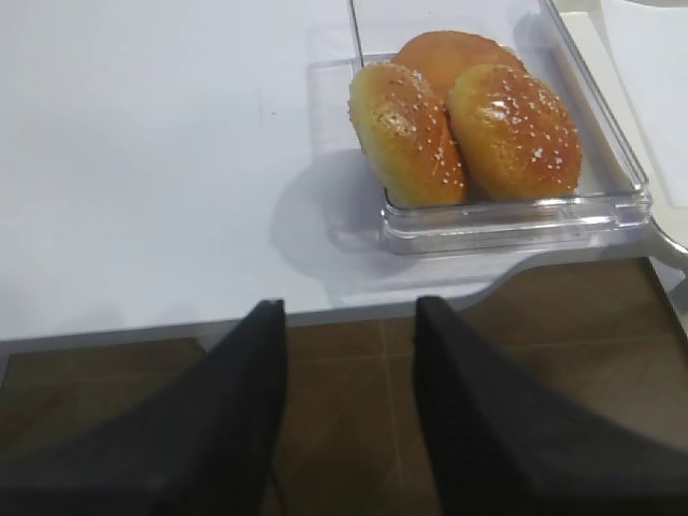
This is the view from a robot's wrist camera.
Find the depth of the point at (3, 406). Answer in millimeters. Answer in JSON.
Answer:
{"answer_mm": 1043}
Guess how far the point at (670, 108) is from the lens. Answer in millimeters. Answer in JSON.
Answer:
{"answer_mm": 369}
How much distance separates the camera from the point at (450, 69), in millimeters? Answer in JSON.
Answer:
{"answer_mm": 320}
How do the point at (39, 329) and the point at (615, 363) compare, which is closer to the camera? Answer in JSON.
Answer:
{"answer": "point at (39, 329)"}
